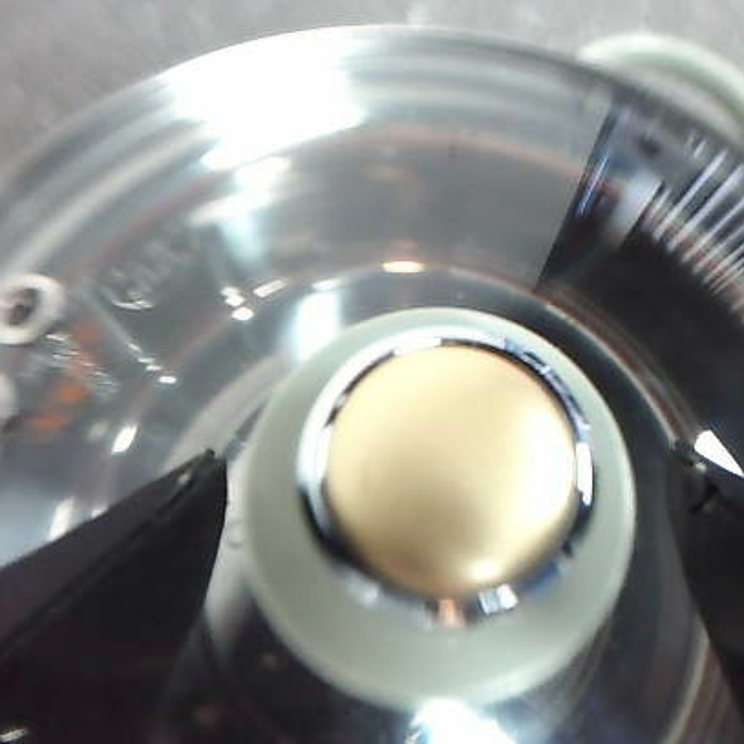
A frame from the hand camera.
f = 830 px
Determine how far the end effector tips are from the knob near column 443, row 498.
4 millimeters
